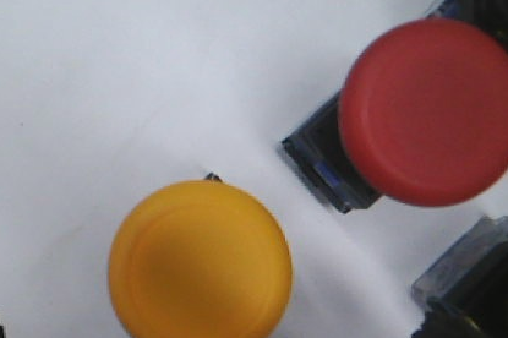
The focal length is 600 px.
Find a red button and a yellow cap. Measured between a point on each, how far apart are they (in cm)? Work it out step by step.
Red button: at (433, 113), depth ≈ 12.3 cm
Yellow cap: at (200, 260), depth ≈ 12.1 cm
Gap across the image ≈ 5.6 cm
Depth gap = 12.3 - 12.1 = 0.2 cm
Total distance = √(gap across the image² + depth gap²) = √(5.6² + 0.2²) = 5.6 cm
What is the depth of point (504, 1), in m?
0.153
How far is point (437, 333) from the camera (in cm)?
10.1
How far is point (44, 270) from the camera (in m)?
0.195
